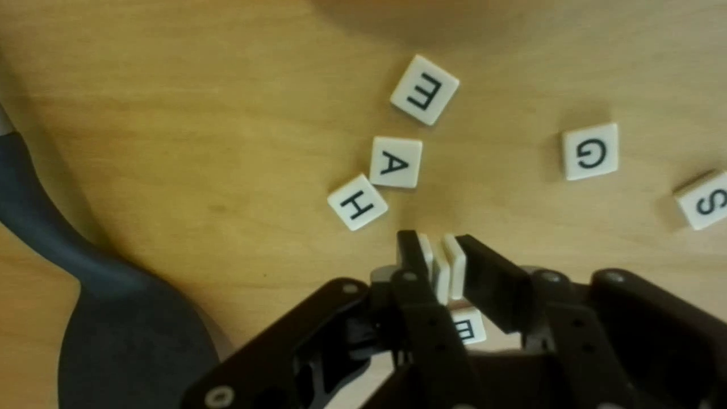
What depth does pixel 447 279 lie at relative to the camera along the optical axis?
0.150 meters

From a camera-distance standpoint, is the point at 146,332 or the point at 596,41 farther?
the point at 146,332

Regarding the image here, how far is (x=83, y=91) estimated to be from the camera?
15.9 centimetres

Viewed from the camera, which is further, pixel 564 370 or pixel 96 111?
pixel 96 111

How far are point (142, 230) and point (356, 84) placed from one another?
11.4 centimetres

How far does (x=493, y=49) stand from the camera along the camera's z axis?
14.4cm

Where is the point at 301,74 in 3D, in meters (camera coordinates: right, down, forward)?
(-0.023, -0.048, 0.152)

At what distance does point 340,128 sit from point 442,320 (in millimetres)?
88

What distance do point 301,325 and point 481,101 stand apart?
10.2cm

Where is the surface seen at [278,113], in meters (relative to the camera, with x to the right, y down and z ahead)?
(-0.033, -0.036, 0.158)

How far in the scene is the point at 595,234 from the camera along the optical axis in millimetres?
173

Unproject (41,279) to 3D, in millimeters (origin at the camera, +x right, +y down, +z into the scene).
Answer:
(-155, 34, 199)

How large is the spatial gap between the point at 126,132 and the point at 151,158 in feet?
0.043

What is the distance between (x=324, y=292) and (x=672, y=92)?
13.9cm

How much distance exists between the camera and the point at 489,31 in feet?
0.467

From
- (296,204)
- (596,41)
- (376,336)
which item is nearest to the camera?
(376,336)

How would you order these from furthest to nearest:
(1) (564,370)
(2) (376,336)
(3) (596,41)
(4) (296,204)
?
(4) (296,204) > (3) (596,41) > (2) (376,336) > (1) (564,370)

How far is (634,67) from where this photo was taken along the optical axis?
0.145 m

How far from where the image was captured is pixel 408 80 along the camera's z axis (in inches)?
5.75

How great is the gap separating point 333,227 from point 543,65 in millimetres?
101

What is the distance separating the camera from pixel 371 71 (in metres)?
0.150

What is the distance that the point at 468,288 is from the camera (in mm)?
153

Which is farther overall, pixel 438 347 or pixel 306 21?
pixel 306 21
